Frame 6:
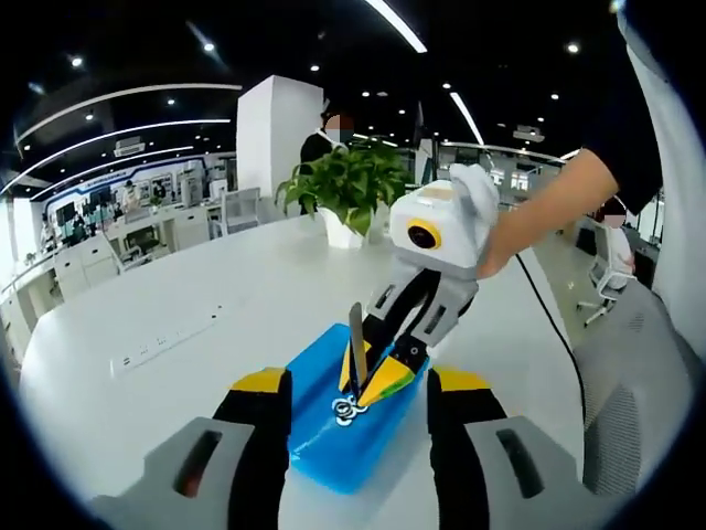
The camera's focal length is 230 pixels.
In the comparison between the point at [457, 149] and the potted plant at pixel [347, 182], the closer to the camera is the potted plant at pixel [347, 182].
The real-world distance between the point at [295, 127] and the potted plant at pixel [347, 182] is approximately 9.9 feet.
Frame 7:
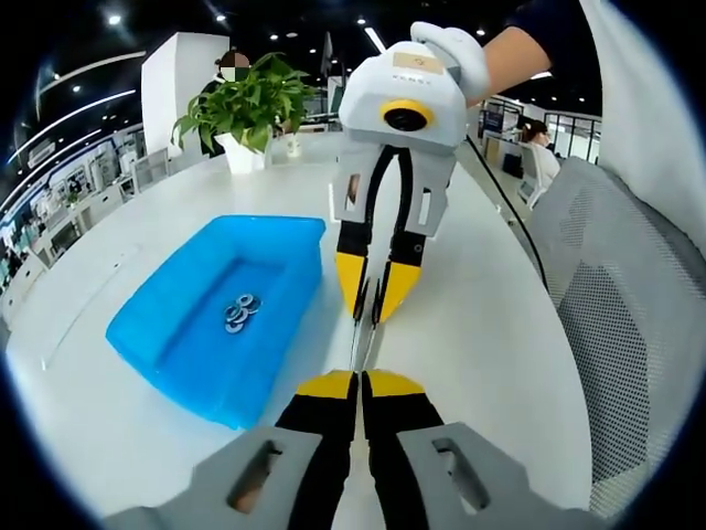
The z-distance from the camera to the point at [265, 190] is 1.4 feet.
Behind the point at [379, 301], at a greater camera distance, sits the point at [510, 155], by 12.1 feet.
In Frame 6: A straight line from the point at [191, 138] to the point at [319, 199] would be 20.2 feet long.
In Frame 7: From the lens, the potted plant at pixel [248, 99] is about 1.2 feet away.
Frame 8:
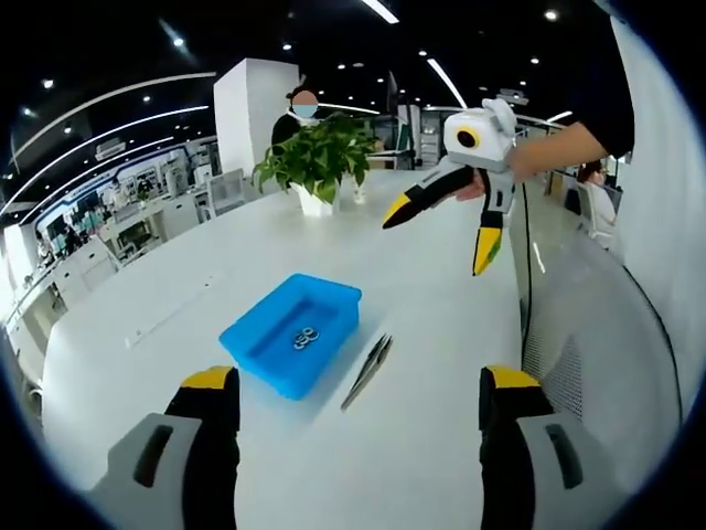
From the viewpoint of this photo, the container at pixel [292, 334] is 1.0 feet away.
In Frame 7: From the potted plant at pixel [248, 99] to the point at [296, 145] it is 1.0 feet.
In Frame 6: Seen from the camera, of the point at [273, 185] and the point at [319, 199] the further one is the point at [273, 185].
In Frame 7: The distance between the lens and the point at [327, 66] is 4.2 feet.
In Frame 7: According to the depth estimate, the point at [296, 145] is 2.2 feet from the camera.
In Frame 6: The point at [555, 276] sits 7.3 feet from the camera.
